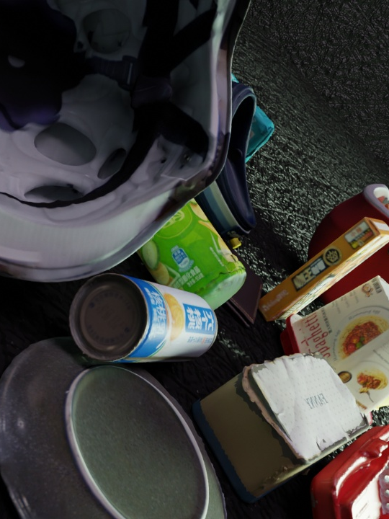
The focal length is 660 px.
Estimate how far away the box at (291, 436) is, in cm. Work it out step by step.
Opposite edges: (215, 456), (339, 377)
Physical size ≈ 11.8 cm
Size in the image = √((339 - 215)² + (456 - 377)²) = 147 px
Distance = focal length × physical size / size in the image = 660 × 11.8 / 147 = 53.0 cm
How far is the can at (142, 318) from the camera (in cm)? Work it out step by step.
Opposite edges: (69, 316), (217, 322)
Physical size ≈ 10.2 cm
Size in the image = √((217 - 69)² + (322 - 316)²) = 148 px
Distance = focal length × physical size / size in the image = 660 × 10.2 / 148 = 45.5 cm
